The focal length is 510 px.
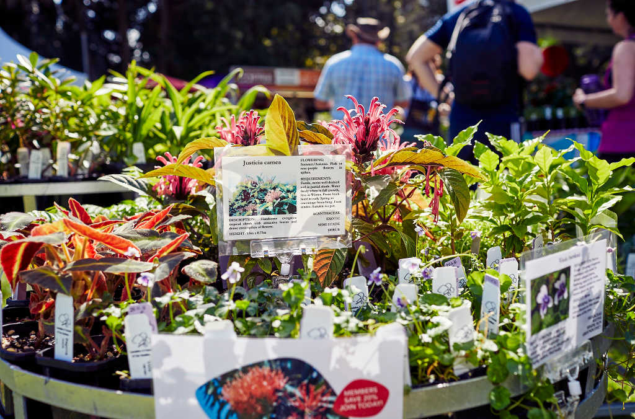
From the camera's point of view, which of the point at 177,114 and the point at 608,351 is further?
the point at 177,114

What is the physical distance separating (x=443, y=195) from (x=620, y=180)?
1.43 m

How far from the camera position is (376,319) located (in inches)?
34.8

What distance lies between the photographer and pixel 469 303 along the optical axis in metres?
0.83

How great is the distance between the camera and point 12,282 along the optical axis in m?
0.88

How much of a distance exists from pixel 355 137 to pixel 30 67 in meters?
1.72

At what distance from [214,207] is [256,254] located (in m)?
0.17

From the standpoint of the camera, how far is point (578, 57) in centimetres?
1188

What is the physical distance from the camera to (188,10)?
40.8 ft

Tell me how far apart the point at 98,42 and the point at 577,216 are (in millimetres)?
14301

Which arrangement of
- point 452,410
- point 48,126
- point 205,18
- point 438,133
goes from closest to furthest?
1. point 452,410
2. point 48,126
3. point 438,133
4. point 205,18

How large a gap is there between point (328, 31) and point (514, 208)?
1474 cm

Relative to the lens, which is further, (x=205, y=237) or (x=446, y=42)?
(x=446, y=42)

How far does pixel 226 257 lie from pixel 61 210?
13.6 inches

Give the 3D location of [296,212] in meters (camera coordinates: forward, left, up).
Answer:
(1.01, 0.04, -0.01)

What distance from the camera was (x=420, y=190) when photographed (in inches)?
50.4

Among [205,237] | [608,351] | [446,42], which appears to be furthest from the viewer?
[446,42]

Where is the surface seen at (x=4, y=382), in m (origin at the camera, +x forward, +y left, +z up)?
(0.84, 0.51, -0.28)

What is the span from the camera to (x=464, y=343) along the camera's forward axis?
0.77 meters

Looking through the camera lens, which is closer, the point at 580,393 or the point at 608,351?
the point at 580,393

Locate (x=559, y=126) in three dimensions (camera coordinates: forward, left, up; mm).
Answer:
(4855, -2284, 783)

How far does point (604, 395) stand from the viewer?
3.14ft

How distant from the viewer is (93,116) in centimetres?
226
